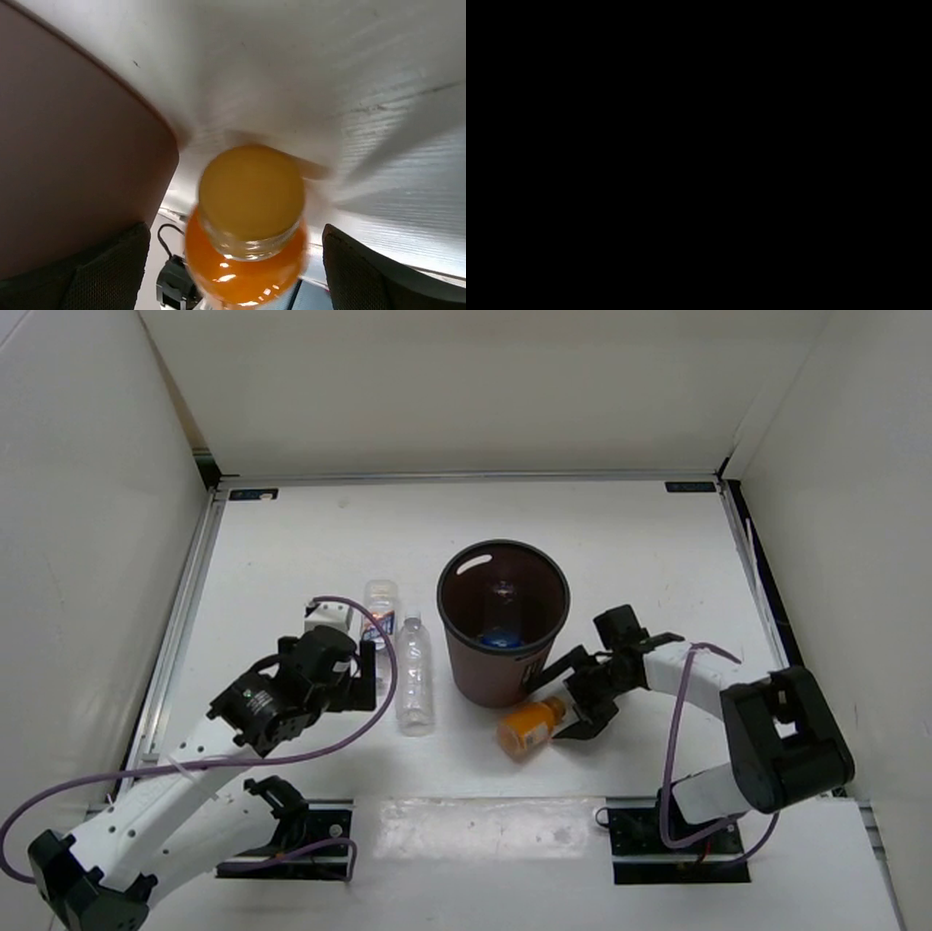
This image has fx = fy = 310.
distance from fingertips to the orange bottle at (244, 238)? Give it in meters. Number only.
=> 0.049
